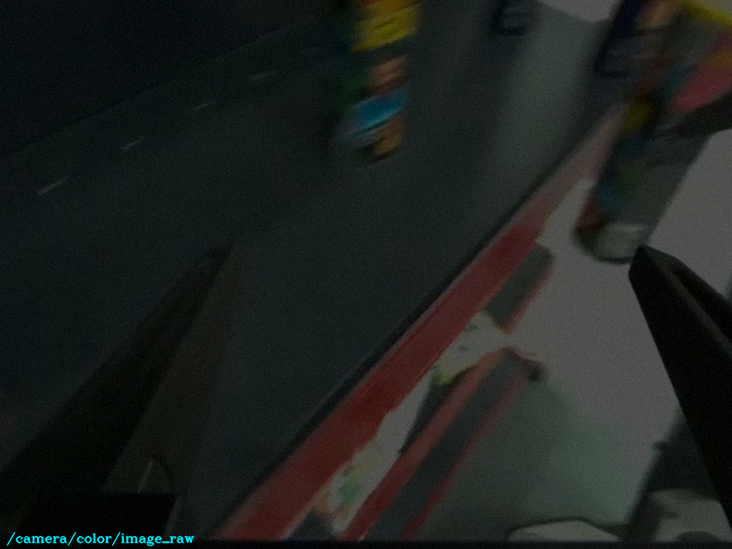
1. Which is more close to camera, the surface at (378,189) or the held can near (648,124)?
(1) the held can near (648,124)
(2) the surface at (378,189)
(1)
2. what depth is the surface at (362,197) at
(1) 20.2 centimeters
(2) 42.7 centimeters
(2)
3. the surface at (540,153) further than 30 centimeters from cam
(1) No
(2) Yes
(2)
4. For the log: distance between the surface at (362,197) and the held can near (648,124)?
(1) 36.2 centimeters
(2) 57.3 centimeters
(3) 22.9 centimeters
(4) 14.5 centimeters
(3)
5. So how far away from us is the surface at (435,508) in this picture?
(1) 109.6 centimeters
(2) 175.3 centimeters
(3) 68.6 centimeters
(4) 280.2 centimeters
(1)
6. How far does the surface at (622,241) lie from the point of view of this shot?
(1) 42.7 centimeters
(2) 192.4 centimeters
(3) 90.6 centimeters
(1)
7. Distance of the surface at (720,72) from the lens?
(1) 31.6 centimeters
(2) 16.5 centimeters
(1)
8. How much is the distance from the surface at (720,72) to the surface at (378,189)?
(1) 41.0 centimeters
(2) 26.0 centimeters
(2)
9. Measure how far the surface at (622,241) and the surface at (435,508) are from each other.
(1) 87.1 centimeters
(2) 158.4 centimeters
(1)
